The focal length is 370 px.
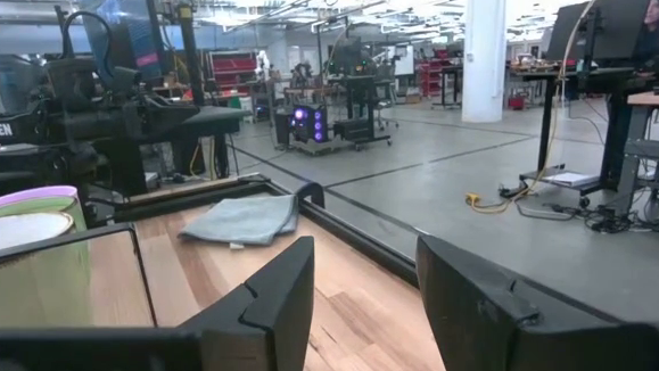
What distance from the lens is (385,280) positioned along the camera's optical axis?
456 millimetres

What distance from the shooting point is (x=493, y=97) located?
5.357 m

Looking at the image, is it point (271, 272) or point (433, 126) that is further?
point (433, 126)

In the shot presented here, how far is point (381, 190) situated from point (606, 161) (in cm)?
177.0

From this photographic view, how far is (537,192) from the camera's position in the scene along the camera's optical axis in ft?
10.049

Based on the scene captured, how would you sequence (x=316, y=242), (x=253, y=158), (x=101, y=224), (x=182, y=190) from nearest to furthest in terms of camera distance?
(x=316, y=242) < (x=101, y=224) < (x=182, y=190) < (x=253, y=158)

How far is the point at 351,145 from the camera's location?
16.500 feet

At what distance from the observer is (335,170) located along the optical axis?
4.065m

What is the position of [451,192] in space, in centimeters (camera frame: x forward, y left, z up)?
(321.2, -106.1, -6.5)

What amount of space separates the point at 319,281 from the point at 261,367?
41.7 cm

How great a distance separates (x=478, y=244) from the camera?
7.576 ft

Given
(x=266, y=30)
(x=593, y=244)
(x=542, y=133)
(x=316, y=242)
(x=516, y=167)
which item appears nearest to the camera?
(x=316, y=242)

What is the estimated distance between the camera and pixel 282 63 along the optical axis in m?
5.433

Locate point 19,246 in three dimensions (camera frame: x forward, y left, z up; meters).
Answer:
(0.213, 0.180, -0.036)

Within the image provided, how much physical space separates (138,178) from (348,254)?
28.95 inches

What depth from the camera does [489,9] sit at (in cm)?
496.1

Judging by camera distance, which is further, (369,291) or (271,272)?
(369,291)

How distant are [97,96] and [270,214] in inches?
13.85

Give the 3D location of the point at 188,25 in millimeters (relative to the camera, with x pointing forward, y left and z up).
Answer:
(1462, 562, 636)

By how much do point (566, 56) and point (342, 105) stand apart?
2.881m

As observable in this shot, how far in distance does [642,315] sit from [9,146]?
2.211 meters

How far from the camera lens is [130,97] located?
61.2cm

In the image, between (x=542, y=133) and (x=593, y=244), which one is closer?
(x=593, y=244)
